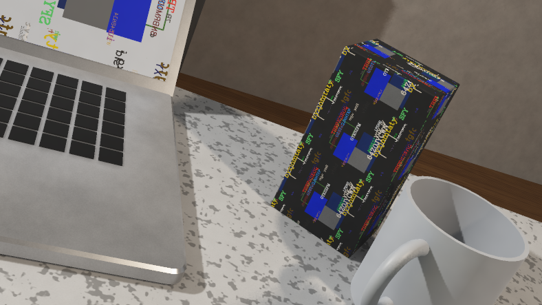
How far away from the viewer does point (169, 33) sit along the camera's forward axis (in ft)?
1.849

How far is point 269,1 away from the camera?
276.8 cm

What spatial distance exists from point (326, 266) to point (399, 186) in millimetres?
88

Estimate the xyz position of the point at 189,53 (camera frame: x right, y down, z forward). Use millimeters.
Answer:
(-353, -429, 2840)

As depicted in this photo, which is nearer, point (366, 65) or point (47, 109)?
point (366, 65)

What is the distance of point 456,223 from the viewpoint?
454 millimetres

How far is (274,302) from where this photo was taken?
397 mm

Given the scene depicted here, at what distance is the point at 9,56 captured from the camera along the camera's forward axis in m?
0.509

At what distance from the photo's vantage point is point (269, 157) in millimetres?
561

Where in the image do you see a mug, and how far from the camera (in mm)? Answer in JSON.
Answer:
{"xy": [439, 259], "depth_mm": 380}

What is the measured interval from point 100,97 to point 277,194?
157mm

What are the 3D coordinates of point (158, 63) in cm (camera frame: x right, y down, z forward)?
(-9.6, -7.6, 55.9)

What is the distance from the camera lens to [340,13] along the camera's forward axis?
283.6 centimetres

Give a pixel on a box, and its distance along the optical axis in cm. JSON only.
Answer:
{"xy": [362, 143], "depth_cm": 44.5}

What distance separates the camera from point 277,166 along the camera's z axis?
0.551 meters

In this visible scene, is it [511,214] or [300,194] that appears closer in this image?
[300,194]

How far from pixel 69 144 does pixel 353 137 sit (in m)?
0.191

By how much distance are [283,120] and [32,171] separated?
8.139ft
